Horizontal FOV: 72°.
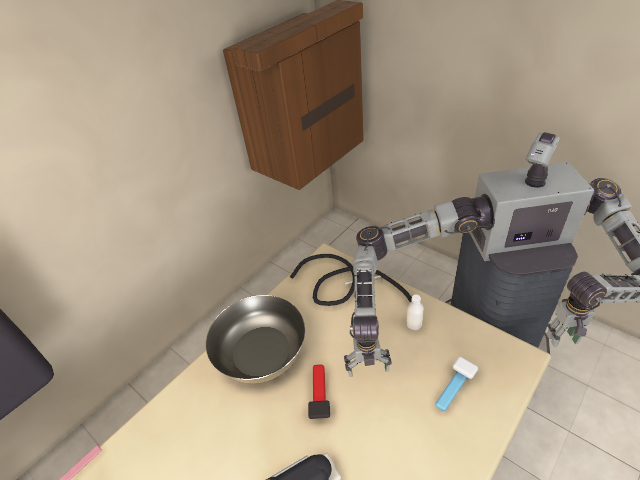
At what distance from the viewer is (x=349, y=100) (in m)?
2.496

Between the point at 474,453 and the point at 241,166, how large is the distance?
1.899 m

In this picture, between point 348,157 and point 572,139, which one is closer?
point 572,139

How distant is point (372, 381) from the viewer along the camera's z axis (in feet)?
5.250

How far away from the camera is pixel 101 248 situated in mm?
2081

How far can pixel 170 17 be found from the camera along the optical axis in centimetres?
191.3

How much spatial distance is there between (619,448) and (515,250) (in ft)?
3.935

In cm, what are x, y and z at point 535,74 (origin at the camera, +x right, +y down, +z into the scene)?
(98.6, -75.7, 199.7)

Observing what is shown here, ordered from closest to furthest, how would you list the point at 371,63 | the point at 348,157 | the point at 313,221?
the point at 371,63
the point at 348,157
the point at 313,221

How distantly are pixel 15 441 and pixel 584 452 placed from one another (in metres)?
2.719

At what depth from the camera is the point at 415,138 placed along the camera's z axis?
8.668ft

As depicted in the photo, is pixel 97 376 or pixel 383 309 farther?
pixel 97 376

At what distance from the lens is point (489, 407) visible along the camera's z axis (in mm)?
1489

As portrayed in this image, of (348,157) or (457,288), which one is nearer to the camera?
(457,288)

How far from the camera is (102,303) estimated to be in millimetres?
2203

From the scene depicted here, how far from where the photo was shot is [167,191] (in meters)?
2.250

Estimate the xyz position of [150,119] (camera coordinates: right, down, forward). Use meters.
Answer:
(-0.786, -0.559, 2.024)

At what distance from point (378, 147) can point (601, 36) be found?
4.476 feet

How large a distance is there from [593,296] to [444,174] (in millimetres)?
1566

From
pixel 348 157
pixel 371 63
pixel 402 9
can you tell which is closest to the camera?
pixel 402 9

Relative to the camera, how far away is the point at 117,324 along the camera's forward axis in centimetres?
232.6

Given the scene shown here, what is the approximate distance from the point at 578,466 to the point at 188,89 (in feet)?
8.356

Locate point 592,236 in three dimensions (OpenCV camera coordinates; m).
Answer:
(1.420, -0.018, 2.274)
